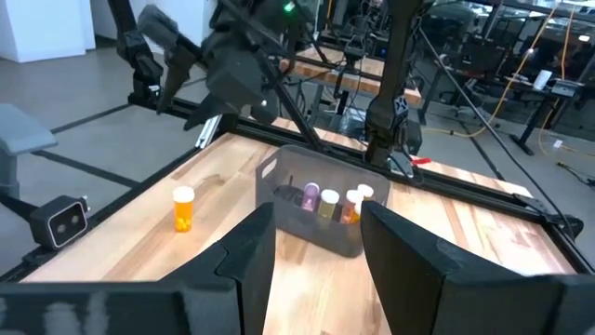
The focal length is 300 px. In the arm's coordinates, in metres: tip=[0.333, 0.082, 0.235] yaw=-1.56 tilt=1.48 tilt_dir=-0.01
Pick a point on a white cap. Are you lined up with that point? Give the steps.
White cap: pixel (329, 194)
Where the gripper would land, going straight down: below the image
Error right in the image ≈ 0.073 m
Error up in the image ≈ 0.301 m
Image right, in the arm's axes = (cos(yaw), sin(yaw)) = (cos(-1.56), sin(-1.56)) = (0.011, -1.000)
Image up, in the arm's axes = (-sin(yaw), cos(yaw)) = (1.000, 0.011)
Move = error right · image right + error up · image up = 0.073 · (0.011, -1.000) + 0.301 · (1.000, 0.011) = (0.302, -0.070) m
Target = tip + move = (0.333, 0.082) + (0.302, -0.070) = (0.635, 0.012) m
Distance to move = √(0.302² + (-0.070)²) = 0.310 m
Lined up (within 0.02 m)? 0.310 ≥ 0.02, so no
